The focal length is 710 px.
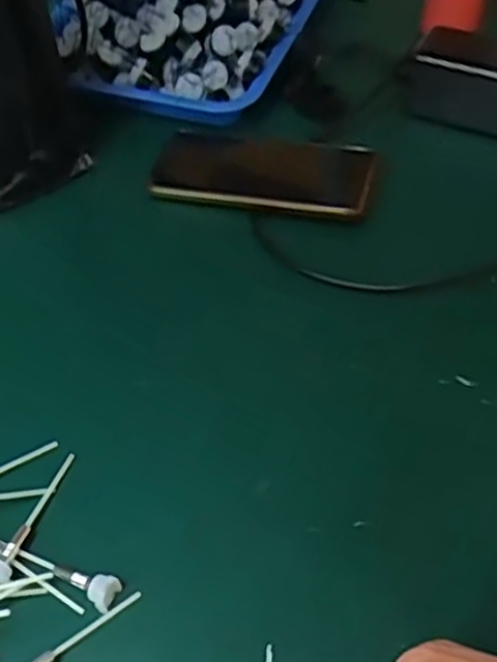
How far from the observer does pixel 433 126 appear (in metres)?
0.643

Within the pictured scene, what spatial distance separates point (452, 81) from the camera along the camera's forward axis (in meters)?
0.617

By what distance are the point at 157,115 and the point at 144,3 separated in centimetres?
9.2

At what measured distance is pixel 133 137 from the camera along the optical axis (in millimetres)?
614

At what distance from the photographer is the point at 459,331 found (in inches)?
18.66

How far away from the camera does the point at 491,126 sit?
0.620 meters

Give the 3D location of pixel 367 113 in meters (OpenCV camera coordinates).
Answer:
(0.096, -0.176, 0.645)

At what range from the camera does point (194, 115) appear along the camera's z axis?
2.005 ft

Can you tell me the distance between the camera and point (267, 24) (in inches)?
26.18

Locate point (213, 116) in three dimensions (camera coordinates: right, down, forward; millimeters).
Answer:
(-31, -168, 611)

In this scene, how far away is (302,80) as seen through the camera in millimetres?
650

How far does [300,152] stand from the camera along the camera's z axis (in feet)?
1.993

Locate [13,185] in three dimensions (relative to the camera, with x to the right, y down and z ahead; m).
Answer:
(-0.176, -0.104, 0.539)
